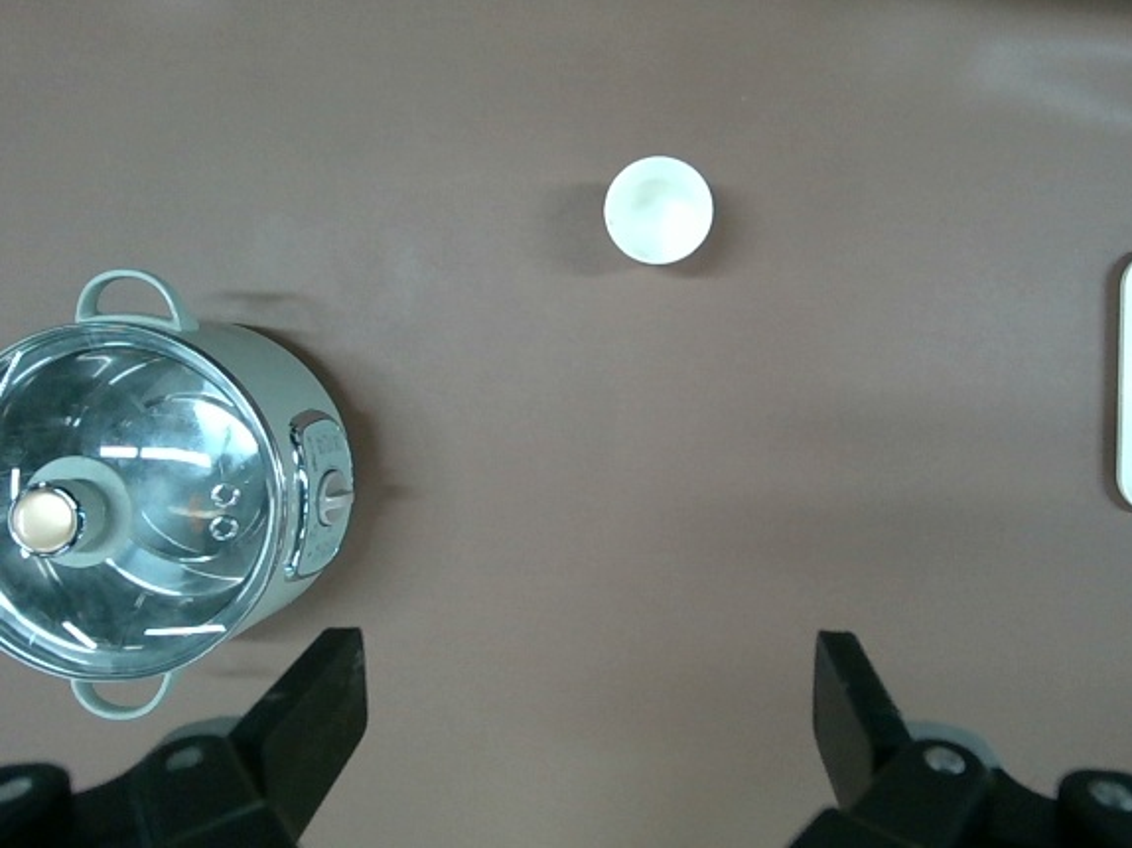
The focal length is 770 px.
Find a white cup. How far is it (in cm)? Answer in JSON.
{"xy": [659, 206], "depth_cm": 59.4}
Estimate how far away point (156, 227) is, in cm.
63.3
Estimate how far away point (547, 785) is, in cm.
64.8
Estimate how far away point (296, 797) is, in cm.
12.3
